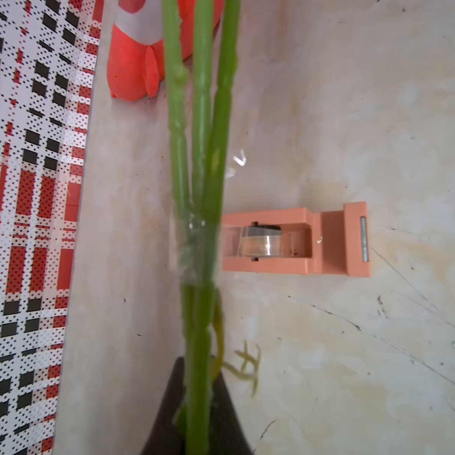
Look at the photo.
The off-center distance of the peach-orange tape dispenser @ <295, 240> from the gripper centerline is 73 mm to the right.
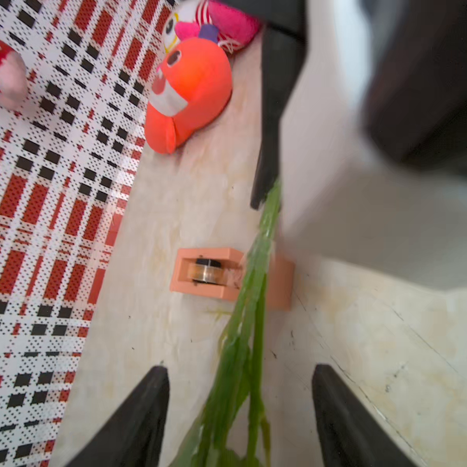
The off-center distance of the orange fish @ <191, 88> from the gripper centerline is 59 mm to the left.
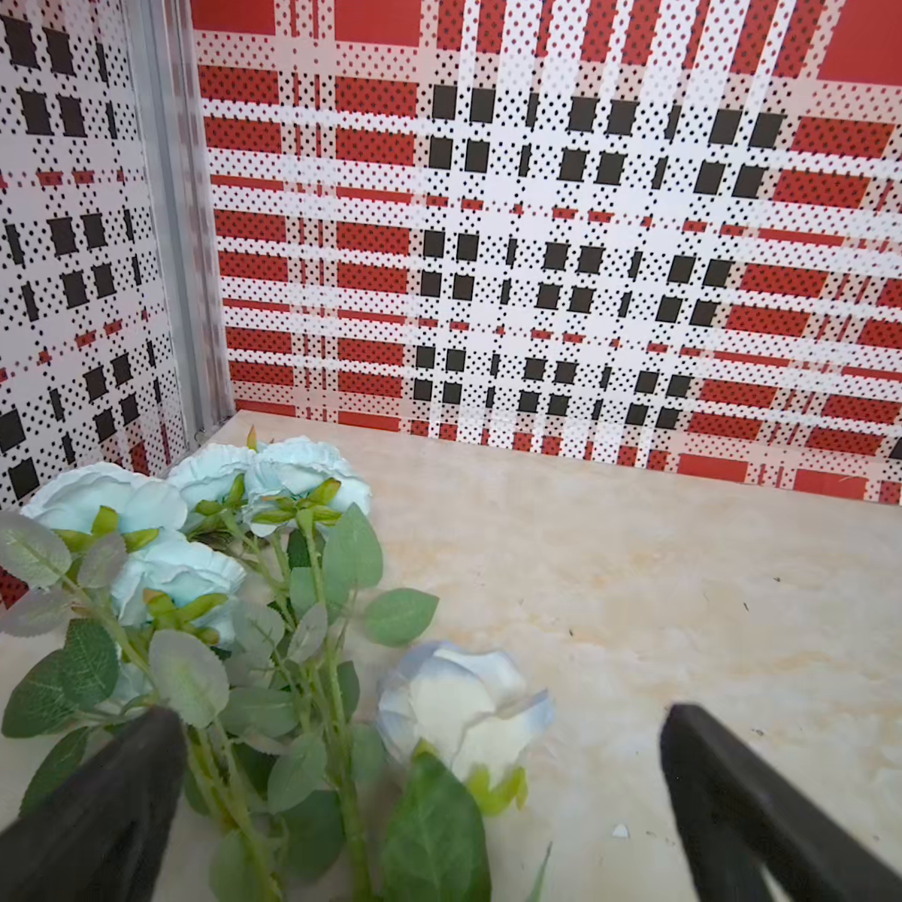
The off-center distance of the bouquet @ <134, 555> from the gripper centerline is 147 mm to the left.
